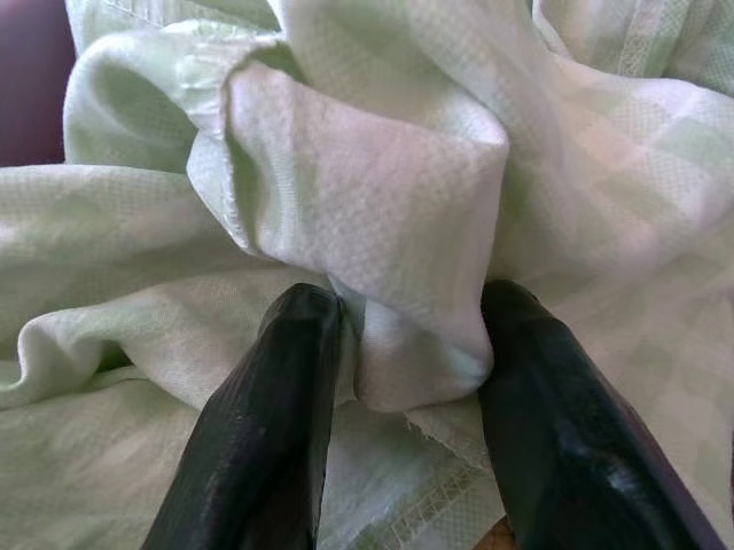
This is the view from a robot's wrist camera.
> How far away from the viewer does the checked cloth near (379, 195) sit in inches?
2.4
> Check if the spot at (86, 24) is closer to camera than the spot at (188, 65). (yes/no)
No
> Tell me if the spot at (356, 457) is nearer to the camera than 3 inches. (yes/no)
No
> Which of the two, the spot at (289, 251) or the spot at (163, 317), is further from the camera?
spot at (163, 317)
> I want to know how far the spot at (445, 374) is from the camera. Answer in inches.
3.1
